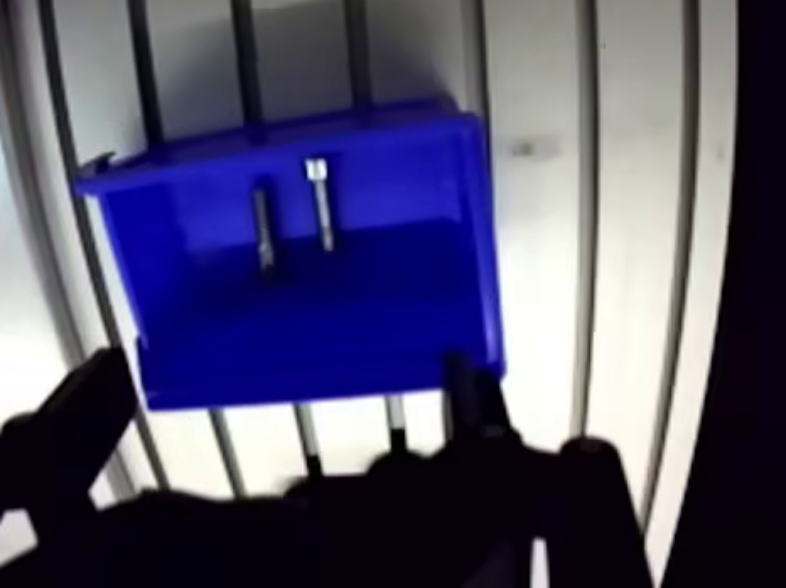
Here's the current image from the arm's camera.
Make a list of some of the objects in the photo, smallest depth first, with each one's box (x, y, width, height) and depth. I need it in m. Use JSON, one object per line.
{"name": "silver metal bolt", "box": [304, 158, 30, 93], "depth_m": 0.274}
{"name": "blue plastic bin", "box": [76, 101, 428, 308], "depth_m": 0.297}

